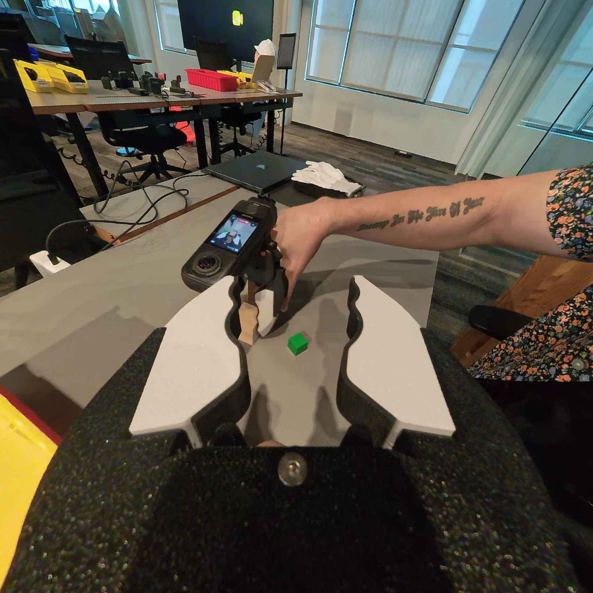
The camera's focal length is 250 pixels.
Say how far the surface at (341, 152) is from the surface at (28, 392).
476.4cm.
Can you tell me which is farther away, the surface at (389, 330) or the surface at (235, 234)?
The surface at (235, 234).
how far away is the surface at (121, 289) from the camera in this shot
40.5cm.
At what distance from the camera does the surface at (443, 17) appear?
346.1cm.
How far away from the viewer does the surface at (534, 74) sit?
319.4cm.
Tell me the distance between the camera and the surface at (341, 152).
417.9cm.
How far from the camera would you say the surface at (28, 392) is?
28.0cm.
Estimate the distance that separates the surface at (389, 330) and the surface at (121, 289).
44.8cm.
